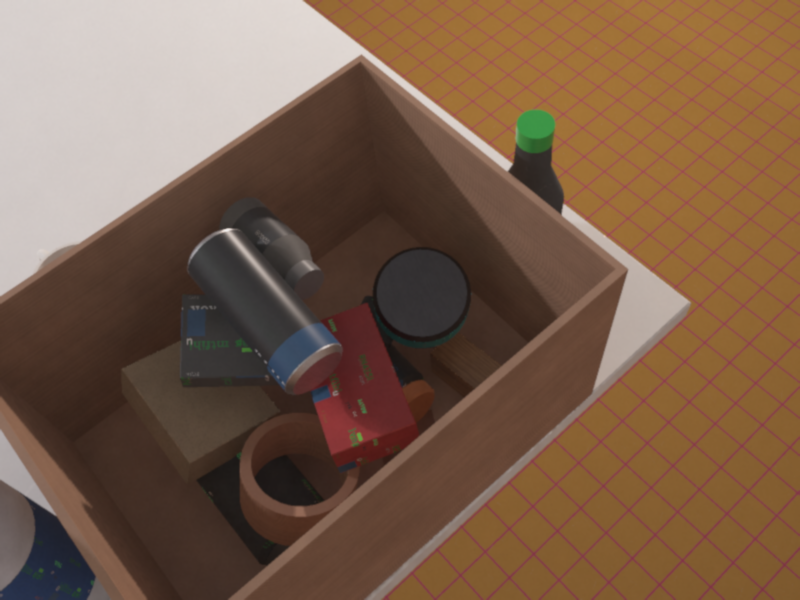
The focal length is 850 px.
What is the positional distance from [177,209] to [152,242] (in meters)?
0.035

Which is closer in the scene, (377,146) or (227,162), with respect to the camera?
(227,162)

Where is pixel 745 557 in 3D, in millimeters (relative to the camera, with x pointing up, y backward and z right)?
(-410, -1356, 550)

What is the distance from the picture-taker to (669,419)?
1481mm

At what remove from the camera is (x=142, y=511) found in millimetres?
768

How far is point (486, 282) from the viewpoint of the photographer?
81.1 centimetres

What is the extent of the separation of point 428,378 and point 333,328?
0.496ft

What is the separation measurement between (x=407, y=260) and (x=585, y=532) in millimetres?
835

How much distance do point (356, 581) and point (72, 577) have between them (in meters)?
0.222

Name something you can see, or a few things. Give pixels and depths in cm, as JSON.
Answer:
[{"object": "can", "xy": [421, 297], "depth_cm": 72.6}]

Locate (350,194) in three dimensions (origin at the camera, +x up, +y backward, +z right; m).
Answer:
(0.105, -0.849, -0.049)

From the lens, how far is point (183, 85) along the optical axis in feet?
3.394

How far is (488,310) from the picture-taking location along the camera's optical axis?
843mm

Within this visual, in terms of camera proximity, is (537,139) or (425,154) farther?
(425,154)

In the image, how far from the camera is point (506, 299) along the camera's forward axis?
798 millimetres

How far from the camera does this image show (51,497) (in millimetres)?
552

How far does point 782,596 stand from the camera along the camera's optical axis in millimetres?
1323
